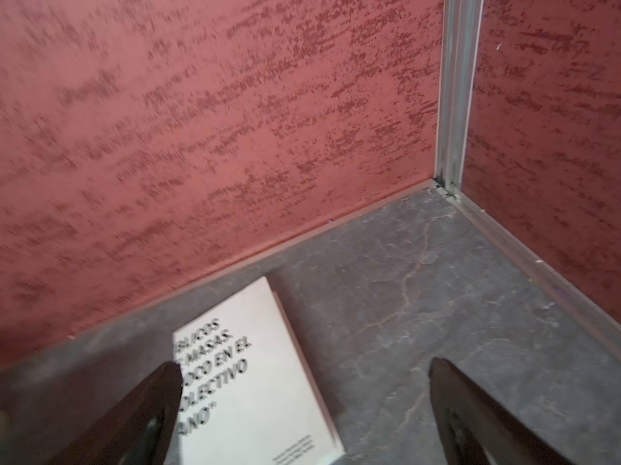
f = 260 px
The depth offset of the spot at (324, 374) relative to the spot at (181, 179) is -5.7 cm.
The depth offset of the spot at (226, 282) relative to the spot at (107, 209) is 9.2 cm.
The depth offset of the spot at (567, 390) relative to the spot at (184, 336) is -10.8 cm.
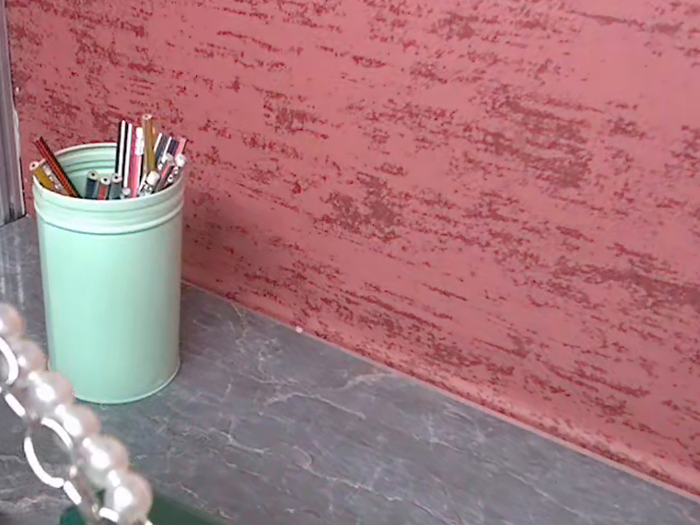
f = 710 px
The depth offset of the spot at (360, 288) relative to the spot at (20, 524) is 22.5 cm.
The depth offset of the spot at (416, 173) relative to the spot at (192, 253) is -12.8 cm.
